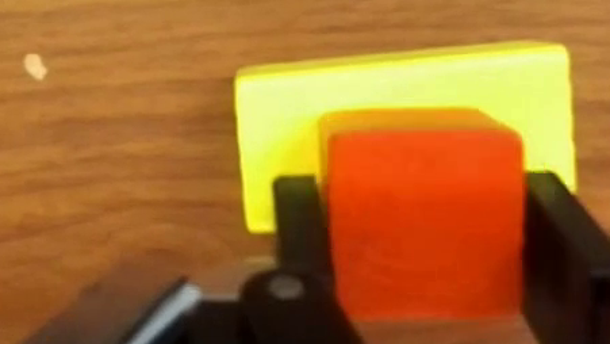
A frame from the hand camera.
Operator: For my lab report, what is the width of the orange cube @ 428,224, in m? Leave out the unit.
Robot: 0.03
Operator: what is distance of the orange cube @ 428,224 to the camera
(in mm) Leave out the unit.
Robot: 157
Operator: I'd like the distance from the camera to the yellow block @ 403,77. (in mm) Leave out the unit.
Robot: 176
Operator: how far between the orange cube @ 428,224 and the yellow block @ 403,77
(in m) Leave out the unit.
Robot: 0.03
